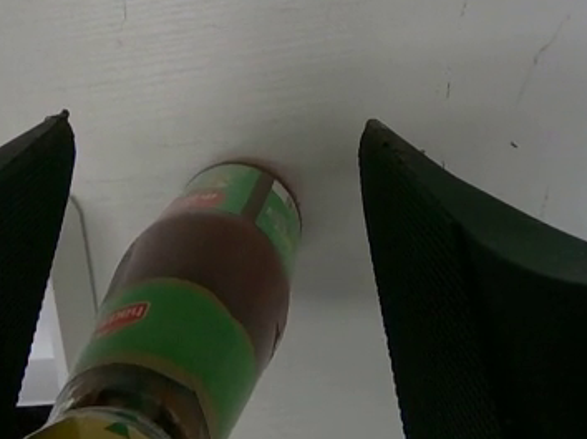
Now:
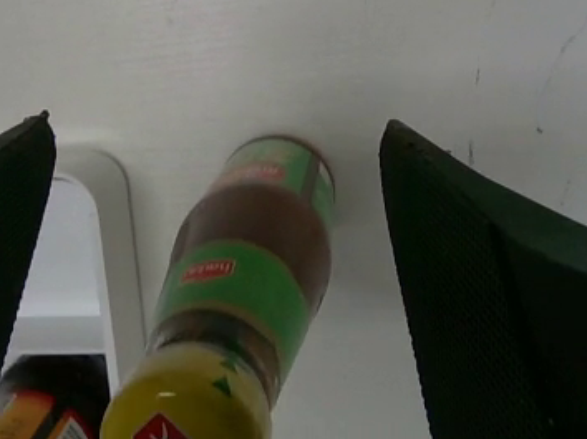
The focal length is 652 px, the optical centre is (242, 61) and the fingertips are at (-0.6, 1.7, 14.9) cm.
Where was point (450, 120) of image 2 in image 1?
[425, 116]
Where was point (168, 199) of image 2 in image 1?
[125, 232]
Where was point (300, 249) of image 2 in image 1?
[246, 278]
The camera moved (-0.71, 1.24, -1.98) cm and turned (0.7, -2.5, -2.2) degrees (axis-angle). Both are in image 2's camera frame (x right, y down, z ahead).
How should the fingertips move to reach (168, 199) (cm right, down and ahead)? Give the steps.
Same point in image 1: (125, 232)
Lens distortion: small
Without the rotation = (125, 232) rotated by (-0.7, 2.5, 2.2) degrees = (147, 235)
Disparity in y = 235 − 199 = 36 px
Pixels from centre = 235 − 61 = 174 px
Depth = (focal length × move down − pixels from centre × move ahead) / disparity = (652 × 1.24 − 174 × (-1.98)) / 36 = (808.48 − (-344.52)) / 36 = 1153 / 36 = 32.0 cm
Right of the camera = (x − centre x) × depth / focal length = (168 − 242) × 32.0 / 652 = -3.6 cm
Down from the camera = (y − centre y) × depth / focal length = (199 − 61) × 32.0 / 652 = 6.8 cm
Offset = (right, down, depth) − fingertips = (-3.6, 6.8, 32.0) − (-0.6, 1.7, 14.9) = (-3.0, 5.1, 17.1) cm
Between the fingers? no
